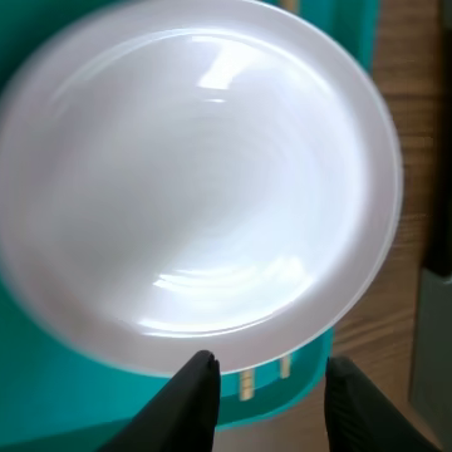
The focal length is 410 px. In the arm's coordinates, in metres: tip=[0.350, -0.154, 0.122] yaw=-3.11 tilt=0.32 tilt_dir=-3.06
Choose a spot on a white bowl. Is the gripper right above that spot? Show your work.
White bowl: pixel (190, 167)
Where the gripper would land: (194, 194)
Gap right in the picture: about -0.001 m
Gap up in the picture: about 0.014 m
Picture right, in the arm's axes = (cos(yaw), sin(yaw)) = (cos(-3.11), sin(-3.11)) = (-1.000, -0.032)
Picture up, in the arm's axes = (-sin(yaw), cos(yaw)) = (0.032, -1.000)
Move = gap right * picture right + gap up * picture up = -0.001 * (-1.000, -0.032) + 0.014 * (0.032, -1.000) = (0.001, -0.014) m
Target = tip + move = (0.350, -0.154) + (0.001, -0.014) = (0.351, -0.168) m
Distance to move = sqrt(0.001^2 + (-0.014)^2) = 0.014 m
Lined up (within 0.02 m)? 0.014 < 0.02, so yes
